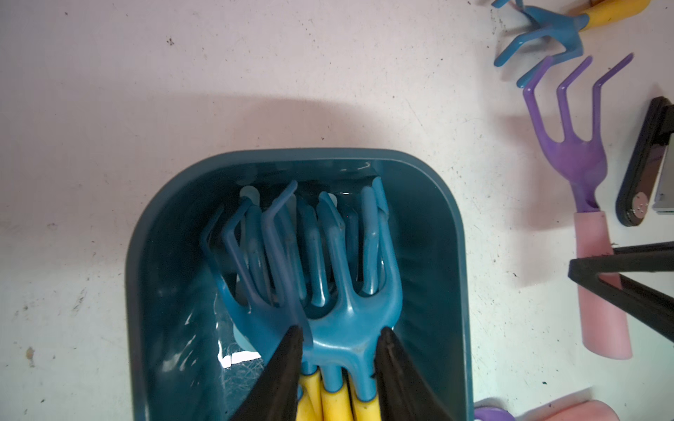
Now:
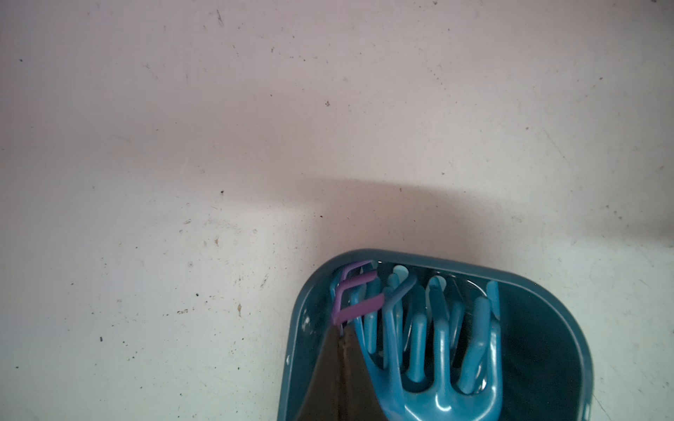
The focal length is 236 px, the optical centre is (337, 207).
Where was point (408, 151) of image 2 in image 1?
[283, 113]
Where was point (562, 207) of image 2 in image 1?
hidden
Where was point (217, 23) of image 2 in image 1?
out of view
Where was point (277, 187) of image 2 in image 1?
[92, 156]
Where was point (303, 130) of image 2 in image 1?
[133, 75]
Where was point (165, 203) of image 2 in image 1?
out of view
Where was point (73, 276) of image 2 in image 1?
out of view
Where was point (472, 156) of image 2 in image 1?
[348, 122]
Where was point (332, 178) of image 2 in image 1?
[186, 143]
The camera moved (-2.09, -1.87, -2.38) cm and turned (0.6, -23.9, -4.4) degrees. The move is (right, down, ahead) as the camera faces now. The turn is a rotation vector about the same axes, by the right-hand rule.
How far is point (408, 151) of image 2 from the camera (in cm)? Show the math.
In image 1: (283, 113)
Lens distortion: small
Without the rotation = (283, 113) rotated by (-0.6, 23.9, 4.4) degrees = (390, 116)
Disparity in y = 116 − 151 = -35 px
Pixels from centre = 116 − 207 = -91 px
Depth = (focal length × move down − pixels from centre × move ahead) ÷ disparity = (236 × (-1.87) − (-91) × (-2.38)) ÷ (-35) = (-441.32 − 216.58) ÷ (-35) = -657.9 ÷ (-35) = 18.8 cm
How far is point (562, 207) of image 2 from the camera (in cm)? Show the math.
In image 1: hidden, so can't triangulate
Estimated depth ≈ 17.8 cm
